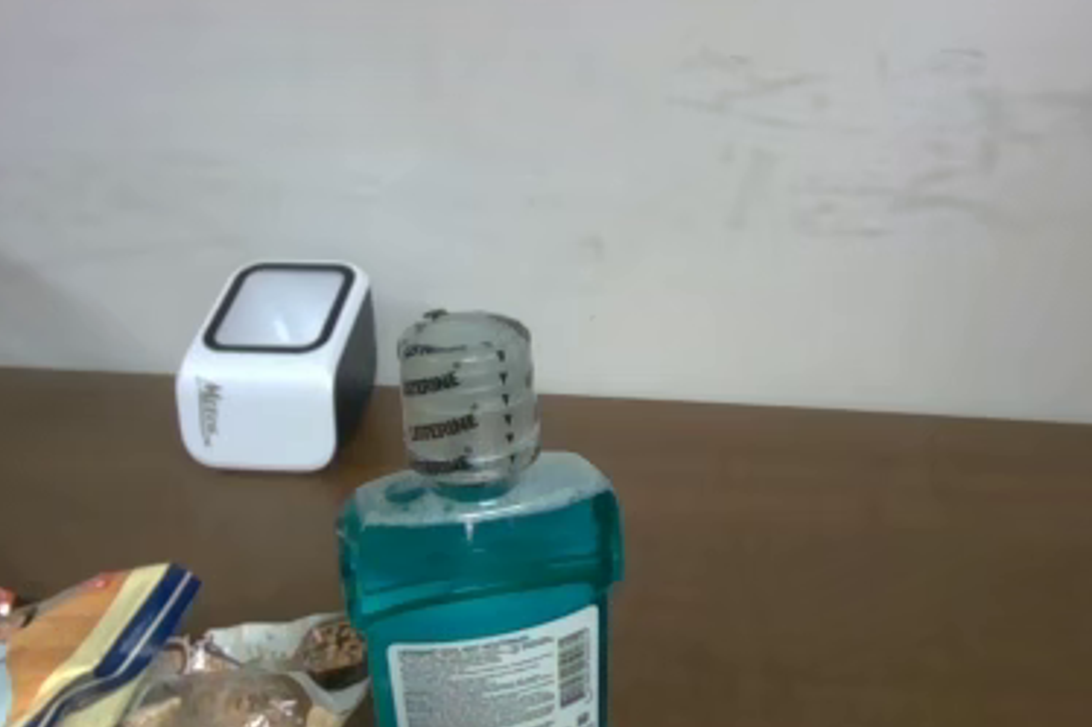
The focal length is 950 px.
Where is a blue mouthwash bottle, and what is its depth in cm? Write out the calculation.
Position in the image: (480, 532)
Endpoints: (348, 604), (615, 582)
Size in pixels = sqrt((615 - 348)^2 + (604 - 582)^2) = 268 px
Real size ≈ 7.0 cm
Distance = focal length * real size / size in pixels = 950 * 7.0 / 268 = 24.8 cm
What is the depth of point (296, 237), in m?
0.614
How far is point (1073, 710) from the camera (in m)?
0.364
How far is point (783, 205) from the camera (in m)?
0.563
